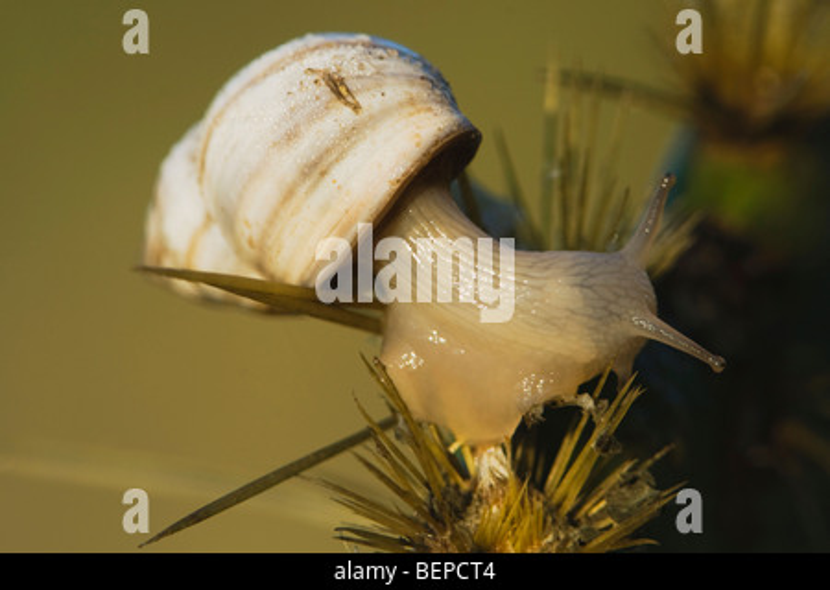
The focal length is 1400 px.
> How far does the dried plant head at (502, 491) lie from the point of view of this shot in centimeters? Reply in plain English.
I'd estimate 7.2 cm.
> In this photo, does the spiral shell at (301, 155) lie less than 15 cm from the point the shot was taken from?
yes
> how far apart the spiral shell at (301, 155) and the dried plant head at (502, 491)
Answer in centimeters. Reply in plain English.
About 2.2 cm.
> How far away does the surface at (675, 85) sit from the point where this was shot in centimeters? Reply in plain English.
Somewhere near 9.5 cm.
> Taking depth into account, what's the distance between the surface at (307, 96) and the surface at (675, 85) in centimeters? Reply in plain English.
My estimate is 2.9 cm.
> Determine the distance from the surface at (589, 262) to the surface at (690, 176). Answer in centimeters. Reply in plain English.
I'd say 2.1 cm.
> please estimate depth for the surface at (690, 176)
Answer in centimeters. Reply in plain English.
Maybe 9.7 cm.
